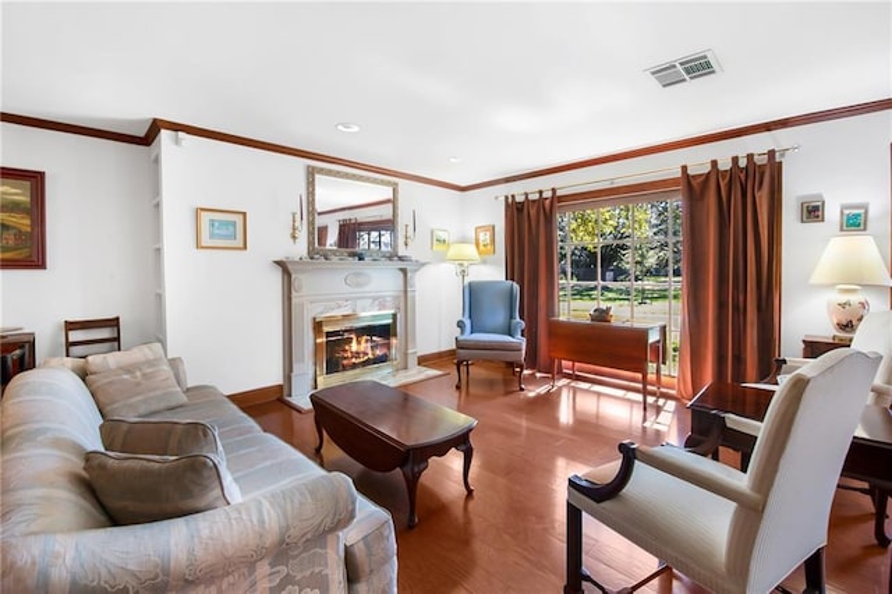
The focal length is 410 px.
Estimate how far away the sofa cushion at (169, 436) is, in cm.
117.3
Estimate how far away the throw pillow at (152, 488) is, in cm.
95.0
